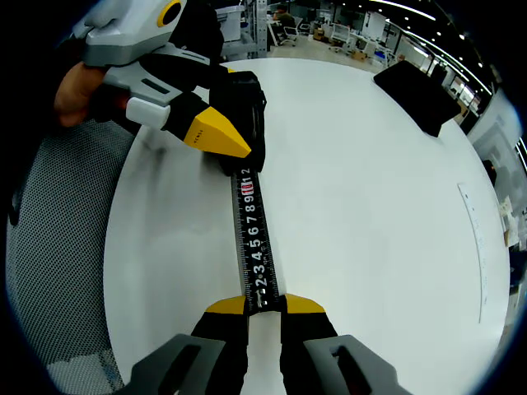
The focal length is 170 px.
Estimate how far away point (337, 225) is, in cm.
15.1
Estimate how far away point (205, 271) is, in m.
0.137
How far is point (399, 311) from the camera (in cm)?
11.1
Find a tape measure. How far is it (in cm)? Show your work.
Pixel: (255, 254)
Opposite edges: (236, 243), (268, 238)
Size in the image = sqrt((268 - 236)^2 + (243 - 238)^2) = 32 px
Real size: about 2.3 cm
Depth = focal length * real size / size in the image = 170 * 2.3 / 32 = 12.2 cm
